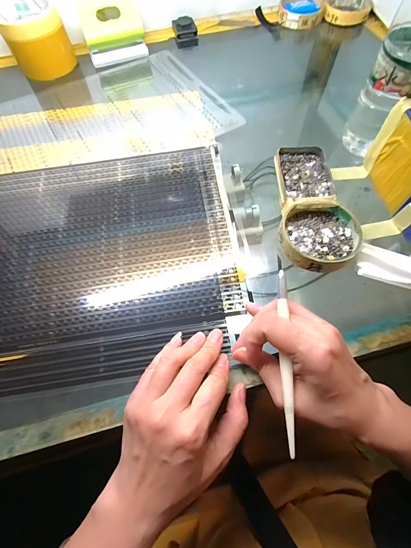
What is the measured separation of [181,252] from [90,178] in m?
0.167

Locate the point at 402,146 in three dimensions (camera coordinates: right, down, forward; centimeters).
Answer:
(20.7, -13.4, 28.8)

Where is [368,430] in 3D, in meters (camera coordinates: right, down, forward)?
(0.121, 0.116, 0.203)

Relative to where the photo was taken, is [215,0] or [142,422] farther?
[215,0]

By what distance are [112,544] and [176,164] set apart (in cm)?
37.4

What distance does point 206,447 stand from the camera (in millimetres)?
211

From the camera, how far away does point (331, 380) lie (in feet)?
0.630

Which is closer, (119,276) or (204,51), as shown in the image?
(119,276)

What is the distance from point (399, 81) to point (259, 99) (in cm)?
45.0

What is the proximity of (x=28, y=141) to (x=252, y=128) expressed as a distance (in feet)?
1.494

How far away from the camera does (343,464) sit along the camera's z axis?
384 millimetres

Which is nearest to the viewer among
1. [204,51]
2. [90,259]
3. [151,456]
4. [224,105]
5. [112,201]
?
[151,456]

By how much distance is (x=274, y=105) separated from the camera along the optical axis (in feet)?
2.272

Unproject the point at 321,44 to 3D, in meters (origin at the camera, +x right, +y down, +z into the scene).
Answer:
(0.273, -0.539, 0.643)

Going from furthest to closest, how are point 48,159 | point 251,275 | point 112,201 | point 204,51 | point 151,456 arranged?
point 204,51
point 251,275
point 48,159
point 112,201
point 151,456

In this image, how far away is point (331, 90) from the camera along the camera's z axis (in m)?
0.699

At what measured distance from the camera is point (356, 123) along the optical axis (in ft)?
1.129

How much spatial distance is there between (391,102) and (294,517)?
0.490 metres

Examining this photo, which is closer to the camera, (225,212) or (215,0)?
(225,212)

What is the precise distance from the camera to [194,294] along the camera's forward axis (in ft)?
0.914

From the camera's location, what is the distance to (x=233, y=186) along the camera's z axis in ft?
1.730

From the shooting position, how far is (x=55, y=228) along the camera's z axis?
1.052ft

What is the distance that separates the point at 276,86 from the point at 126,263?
0.636m
